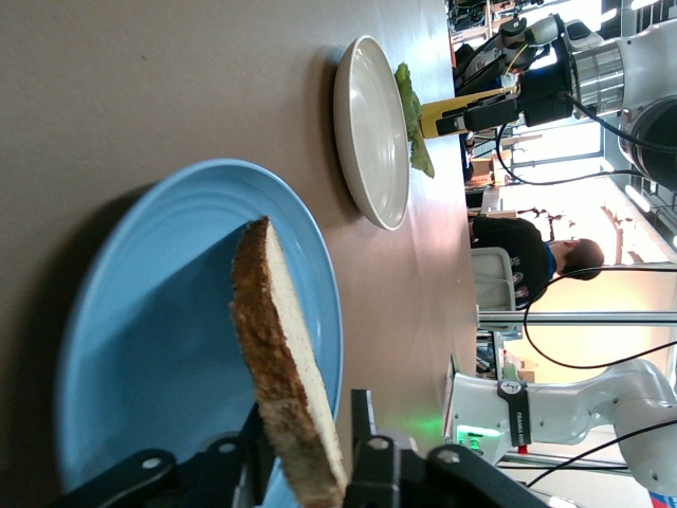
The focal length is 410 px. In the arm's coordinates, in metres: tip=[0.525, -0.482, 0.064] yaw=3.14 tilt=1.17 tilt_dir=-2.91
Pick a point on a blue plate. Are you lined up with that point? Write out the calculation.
Blue plate: pixel (153, 375)
Where the gripper would land if lowered vertically: (189, 401)
Gap right in the image: about -0.021 m
Gap up in the image: about 0.015 m
Image right, in the arm's axes = (cos(yaw), sin(yaw)) = (cos(3.14), sin(3.14)) = (-1.000, 0.002)
Image up, in the arm's axes = (-sin(yaw), cos(yaw)) = (-0.002, -1.000)
Move = gap right * image right + gap up * image up = -0.021 * (-1.000, 0.002) + 0.015 * (-0.002, -1.000) = (0.021, -0.015) m
New position = tip + move = (0.525, -0.482) + (0.021, -0.015) = (0.546, -0.497) m
Distance to move = sqrt(0.021^2 + (-0.015)^2) = 0.026 m
Lined up (within 0.02 m)? 0.026 >= 0.02, so no
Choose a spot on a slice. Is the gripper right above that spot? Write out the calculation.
Slice: pixel (267, 311)
Where the gripper would land if lowered vertically: (189, 401)
Gap right in the image: about -0.049 m (as if seen from straight overhead; perspective puts the point's pixel right of the landing spot)
Gap up in the image: about 0.041 m
Image right, in the arm's axes = (cos(yaw), sin(yaw)) = (cos(3.14), sin(3.14)) = (-1.000, 0.002)
Image up, in the arm's axes = (-sin(yaw), cos(yaw)) = (-0.002, -1.000)
Move = gap right * image right + gap up * image up = -0.049 * (-1.000, 0.002) + 0.041 * (-0.002, -1.000) = (0.049, -0.041) m
New position = tip + move = (0.525, -0.482) + (0.049, -0.041) = (0.574, -0.523) m
Distance to move = sqrt(0.049^2 + (-0.041)^2) = 0.064 m
Lined up (within 0.02 m)? 0.064 >= 0.02, so no
